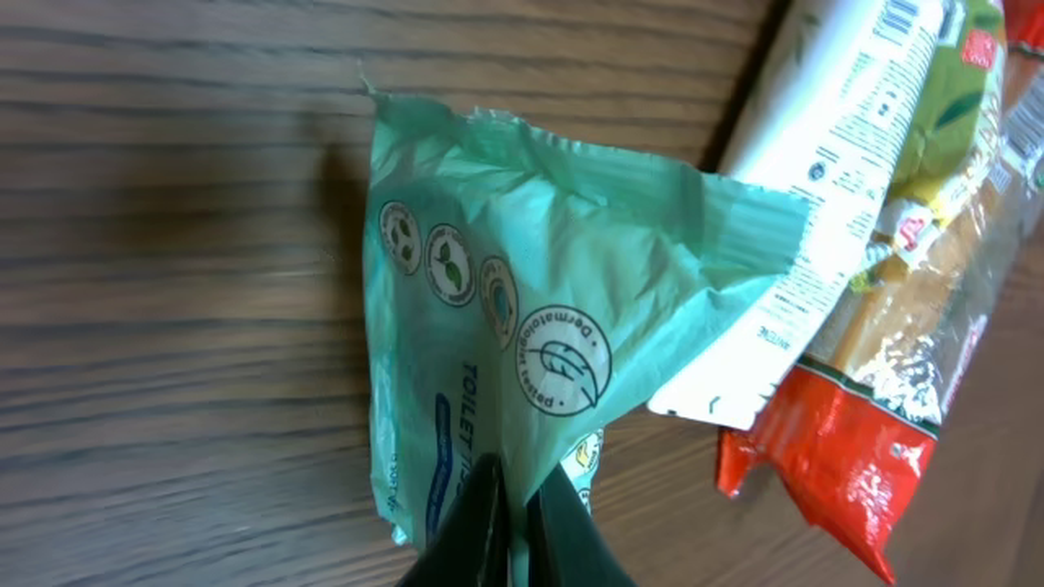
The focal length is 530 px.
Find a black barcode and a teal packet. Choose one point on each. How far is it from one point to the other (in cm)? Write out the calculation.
Black barcode: pixel (1023, 124), depth ≈ 24.5 cm
Teal packet: pixel (571, 258), depth ≈ 7.6 cm
Difference across the image ≈ 24.0 cm
Depth difference = 24.5 - 7.6 = 16.9 cm
Total distance = sqrt(difference across the image^2 + depth difference^2) = sqrt(24.0^2 + 16.9^2) = 29.4 cm
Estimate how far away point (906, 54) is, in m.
0.18
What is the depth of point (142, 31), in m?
0.11
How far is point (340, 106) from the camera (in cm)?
13.7
